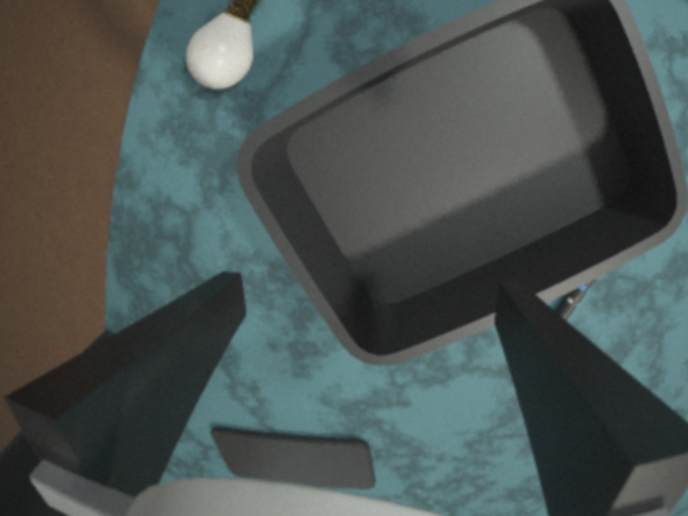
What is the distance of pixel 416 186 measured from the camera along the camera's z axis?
0.221 m

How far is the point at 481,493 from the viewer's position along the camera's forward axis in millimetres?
331

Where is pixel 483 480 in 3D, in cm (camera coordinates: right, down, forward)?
(12.3, 21.1, 32.2)

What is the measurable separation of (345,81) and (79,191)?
4.057 feet

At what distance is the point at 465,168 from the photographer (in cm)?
21.1

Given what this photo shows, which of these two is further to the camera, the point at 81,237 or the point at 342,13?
the point at 81,237

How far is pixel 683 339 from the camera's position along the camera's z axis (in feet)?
0.761

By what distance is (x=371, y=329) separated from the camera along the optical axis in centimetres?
22.6

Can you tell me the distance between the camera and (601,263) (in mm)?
165

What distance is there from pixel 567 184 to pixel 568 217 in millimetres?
21

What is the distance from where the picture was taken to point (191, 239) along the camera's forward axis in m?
0.265

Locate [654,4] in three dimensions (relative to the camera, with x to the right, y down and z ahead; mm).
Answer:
(178, -147, 150)

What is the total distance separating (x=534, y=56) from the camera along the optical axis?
0.179 meters

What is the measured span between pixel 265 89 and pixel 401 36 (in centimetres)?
8.3

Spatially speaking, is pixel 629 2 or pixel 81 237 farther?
pixel 81 237

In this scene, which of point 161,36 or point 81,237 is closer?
point 161,36

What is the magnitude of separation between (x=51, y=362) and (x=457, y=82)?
197.3 cm
